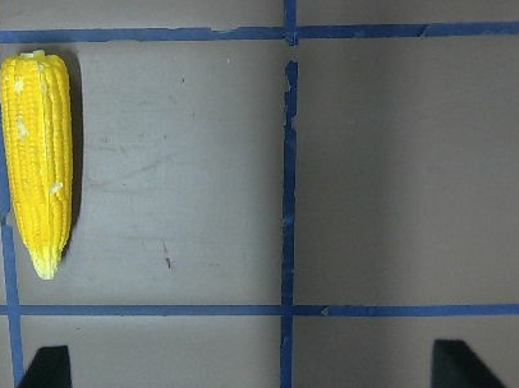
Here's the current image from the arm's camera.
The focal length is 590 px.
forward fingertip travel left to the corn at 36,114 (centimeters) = 28.5
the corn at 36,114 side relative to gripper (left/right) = left
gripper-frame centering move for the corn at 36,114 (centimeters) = 13.6 to the left and 4.9 up
